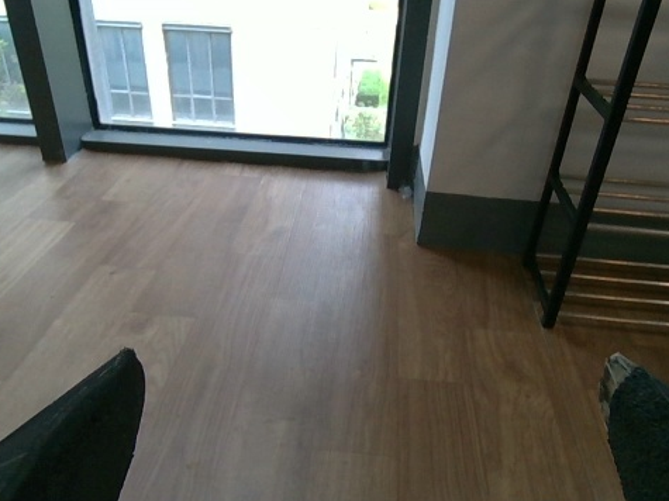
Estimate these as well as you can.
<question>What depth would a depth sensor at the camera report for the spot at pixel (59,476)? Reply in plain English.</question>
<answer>I'd estimate 71 mm.</answer>
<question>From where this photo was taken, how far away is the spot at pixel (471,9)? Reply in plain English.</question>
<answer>843 mm.</answer>
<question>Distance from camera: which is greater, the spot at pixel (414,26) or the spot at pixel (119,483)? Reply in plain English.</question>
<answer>Looks like the spot at pixel (414,26).</answer>
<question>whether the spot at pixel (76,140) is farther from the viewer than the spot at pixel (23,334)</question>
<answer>yes</answer>
